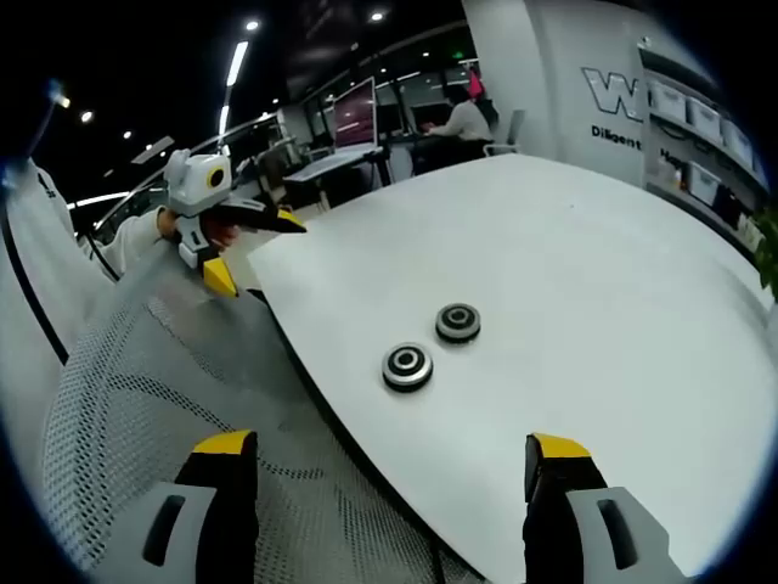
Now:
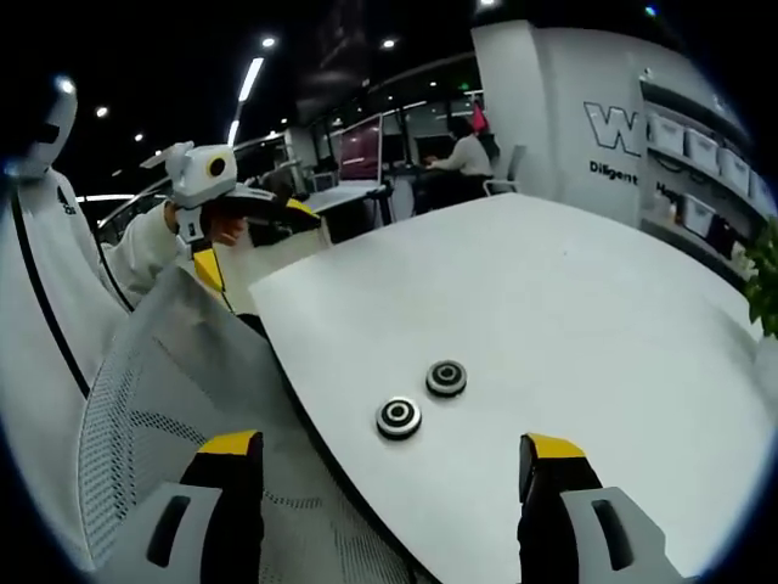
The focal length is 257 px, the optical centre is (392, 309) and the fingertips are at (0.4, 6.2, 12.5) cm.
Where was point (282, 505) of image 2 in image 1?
[281, 476]
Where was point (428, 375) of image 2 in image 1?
[438, 319]
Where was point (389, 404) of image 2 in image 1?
[396, 351]
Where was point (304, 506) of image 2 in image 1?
[306, 477]
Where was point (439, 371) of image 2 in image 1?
[449, 314]
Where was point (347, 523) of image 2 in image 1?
[353, 493]
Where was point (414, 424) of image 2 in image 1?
[424, 373]
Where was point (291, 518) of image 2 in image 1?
[291, 492]
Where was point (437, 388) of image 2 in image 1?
[447, 333]
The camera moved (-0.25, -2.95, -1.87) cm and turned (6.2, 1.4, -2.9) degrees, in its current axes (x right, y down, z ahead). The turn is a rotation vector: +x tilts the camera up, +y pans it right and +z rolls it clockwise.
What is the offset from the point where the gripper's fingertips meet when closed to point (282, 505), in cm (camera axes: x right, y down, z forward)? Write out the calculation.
Match in image 1: (281, 476)
Lens distortion: too large to triangulate
Depth ≈ 13.9 cm
Right of the camera ≈ -8.3 cm
Down from the camera ≈ 14.8 cm
Offset = (right, down, depth) - fingertips = (-8.3, 14.8, 13.9) - (0.4, 6.2, 12.5) = (-8.7, 8.6, 1.4) cm
Between the fingers? no
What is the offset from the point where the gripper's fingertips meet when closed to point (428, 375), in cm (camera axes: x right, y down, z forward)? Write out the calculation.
Match in image 1: (438, 319)
Lens distortion: small
Corrected for the turn = (438, 319) rotated by (-6.2, -1.4, 2.9) degrees = (431, 349)
Parallax in y = 349 - 375 = -26 px
Pixels from centre = 349 - 309 = 40 px
Depth = (focal length × move down - pixels from centre × move ahead) / parallax = (257 × (-2.95) - 40 × (-1.87)) / (-26) = (-758.15 - (-74.8)) / (-26) = -683.35 / (-26) = 26.3 cm
Right of the camera ≈ 3.8 cm
Down from the camera ≈ 6.9 cm
Offset = (right, down, depth) - fingertips = (3.8, 6.9, 26.3) - (0.4, 6.2, 12.5) = (3.4, 0.7, 13.8) cm
Between the fingers? no
